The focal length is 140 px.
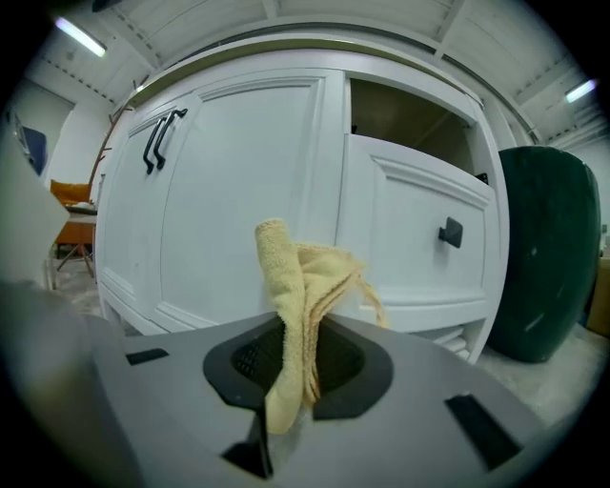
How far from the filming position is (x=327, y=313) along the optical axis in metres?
0.098

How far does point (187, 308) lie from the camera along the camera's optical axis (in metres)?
0.157

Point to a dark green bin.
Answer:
(553, 258)

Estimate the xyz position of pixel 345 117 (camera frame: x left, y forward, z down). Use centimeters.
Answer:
(-5.1, 14.6, -15.9)

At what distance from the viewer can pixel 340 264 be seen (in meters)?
0.105

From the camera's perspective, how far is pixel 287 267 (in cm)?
9.6

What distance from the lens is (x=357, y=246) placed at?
143mm

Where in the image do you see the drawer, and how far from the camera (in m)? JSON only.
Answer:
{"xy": [419, 249], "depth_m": 0.140}

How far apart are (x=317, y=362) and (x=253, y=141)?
0.239 metres

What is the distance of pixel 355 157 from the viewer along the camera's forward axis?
0.146 metres

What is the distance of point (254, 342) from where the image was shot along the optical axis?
0.203 feet

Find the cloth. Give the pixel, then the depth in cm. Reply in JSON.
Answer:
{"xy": [297, 287], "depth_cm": 9.4}

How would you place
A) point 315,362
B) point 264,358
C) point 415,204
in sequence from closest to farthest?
point 264,358, point 315,362, point 415,204

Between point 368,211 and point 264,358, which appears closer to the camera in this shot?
point 264,358

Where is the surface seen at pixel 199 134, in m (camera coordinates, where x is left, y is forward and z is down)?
(0.162, 0.159, -0.165)

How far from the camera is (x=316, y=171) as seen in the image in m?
0.148

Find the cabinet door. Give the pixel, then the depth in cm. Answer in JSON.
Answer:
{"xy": [249, 192], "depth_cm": 15.3}

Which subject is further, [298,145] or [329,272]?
[298,145]

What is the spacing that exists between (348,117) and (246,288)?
0.245 m

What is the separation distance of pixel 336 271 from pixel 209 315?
0.174 metres

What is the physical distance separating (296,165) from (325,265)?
0.116 metres
